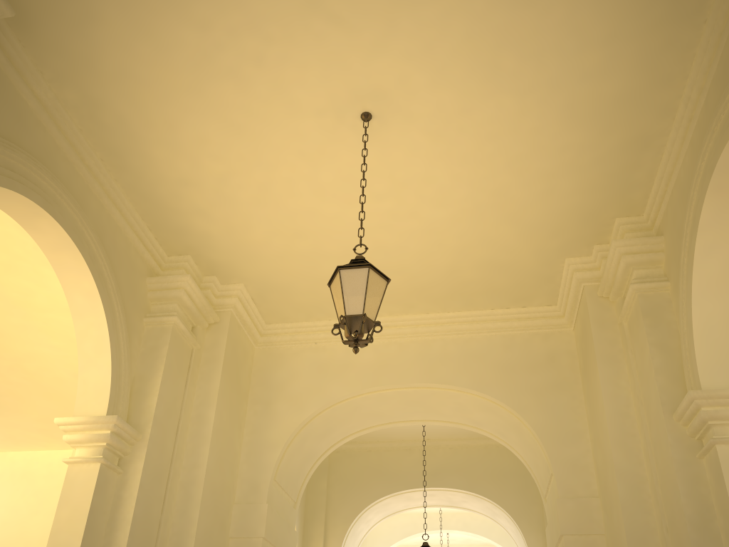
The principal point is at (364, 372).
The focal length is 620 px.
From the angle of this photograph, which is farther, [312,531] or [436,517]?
[436,517]

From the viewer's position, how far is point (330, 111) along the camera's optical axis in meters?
5.76

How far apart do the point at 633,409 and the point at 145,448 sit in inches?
205

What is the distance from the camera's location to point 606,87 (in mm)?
5453

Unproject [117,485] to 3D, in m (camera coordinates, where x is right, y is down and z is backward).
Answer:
(-2.54, 1.16, -6.42)

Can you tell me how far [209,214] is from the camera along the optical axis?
7.02 m

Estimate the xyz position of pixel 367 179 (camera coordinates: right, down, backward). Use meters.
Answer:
(0.03, -2.01, -6.49)

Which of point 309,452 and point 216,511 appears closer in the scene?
point 216,511

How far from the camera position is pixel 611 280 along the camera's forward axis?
702 cm

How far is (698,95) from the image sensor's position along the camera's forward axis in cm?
536

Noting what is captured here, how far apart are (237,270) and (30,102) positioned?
2.96 m

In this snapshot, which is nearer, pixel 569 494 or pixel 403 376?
pixel 569 494

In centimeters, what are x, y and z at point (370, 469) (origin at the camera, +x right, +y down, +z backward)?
(12, 197, -1271)

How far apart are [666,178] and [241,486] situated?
238 inches

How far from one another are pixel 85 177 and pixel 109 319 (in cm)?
143

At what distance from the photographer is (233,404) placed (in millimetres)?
8165

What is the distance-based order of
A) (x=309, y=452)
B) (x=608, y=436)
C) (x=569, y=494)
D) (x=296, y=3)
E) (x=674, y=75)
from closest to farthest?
(x=296, y=3) < (x=674, y=75) < (x=608, y=436) < (x=569, y=494) < (x=309, y=452)

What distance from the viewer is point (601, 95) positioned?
5.52 m

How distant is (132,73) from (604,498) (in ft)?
21.0

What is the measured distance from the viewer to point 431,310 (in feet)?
28.1

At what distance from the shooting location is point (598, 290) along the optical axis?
738 cm

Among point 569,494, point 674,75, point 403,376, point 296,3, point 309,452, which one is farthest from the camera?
point 309,452

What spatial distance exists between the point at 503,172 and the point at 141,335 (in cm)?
441
